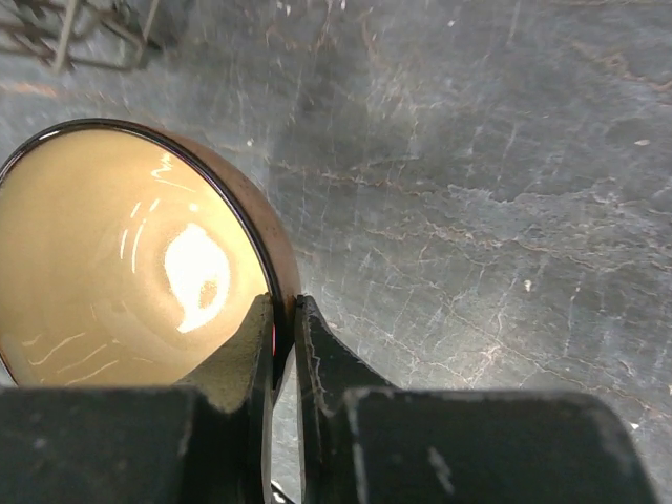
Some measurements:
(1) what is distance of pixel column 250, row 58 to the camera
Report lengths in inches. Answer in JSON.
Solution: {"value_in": 10.0}
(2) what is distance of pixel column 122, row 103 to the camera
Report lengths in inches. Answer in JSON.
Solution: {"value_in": 11.8}
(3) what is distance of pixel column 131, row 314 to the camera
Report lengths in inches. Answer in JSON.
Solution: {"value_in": 7.9}
